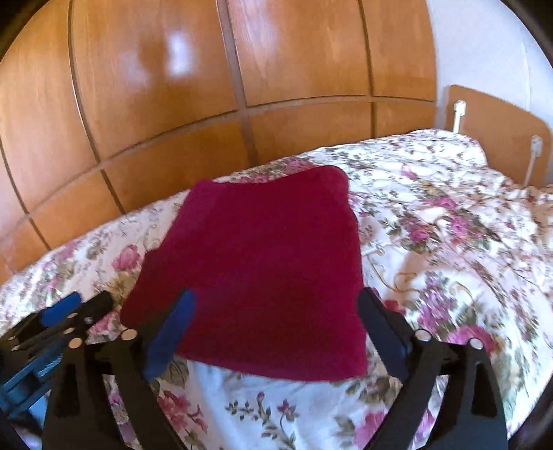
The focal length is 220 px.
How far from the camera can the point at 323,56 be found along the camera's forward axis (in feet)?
1.333

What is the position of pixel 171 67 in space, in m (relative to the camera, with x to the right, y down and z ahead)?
(-0.222, -0.339, 0.333)

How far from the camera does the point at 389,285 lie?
0.200 metres

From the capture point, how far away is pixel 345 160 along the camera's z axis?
1.412ft

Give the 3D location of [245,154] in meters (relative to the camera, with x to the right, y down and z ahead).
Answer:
(-0.074, -0.166, 0.492)

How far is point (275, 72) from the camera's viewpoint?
40.7 cm

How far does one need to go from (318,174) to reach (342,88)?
349 millimetres

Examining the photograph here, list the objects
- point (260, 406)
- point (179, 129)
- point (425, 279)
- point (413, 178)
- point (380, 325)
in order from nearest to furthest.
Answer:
point (380, 325) → point (260, 406) → point (425, 279) → point (413, 178) → point (179, 129)

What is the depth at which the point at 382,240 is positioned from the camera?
10.01 inches

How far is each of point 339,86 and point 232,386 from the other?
24.28 inches

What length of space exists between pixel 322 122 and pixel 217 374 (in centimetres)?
55.2

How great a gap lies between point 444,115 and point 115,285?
1088 millimetres

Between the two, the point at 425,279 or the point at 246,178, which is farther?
the point at 246,178

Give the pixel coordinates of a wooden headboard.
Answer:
(503, 137)

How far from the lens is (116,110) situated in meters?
0.334

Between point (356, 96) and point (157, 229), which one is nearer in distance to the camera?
point (157, 229)

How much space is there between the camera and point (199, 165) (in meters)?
0.472

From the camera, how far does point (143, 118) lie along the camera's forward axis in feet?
1.217

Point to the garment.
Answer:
[261,264]
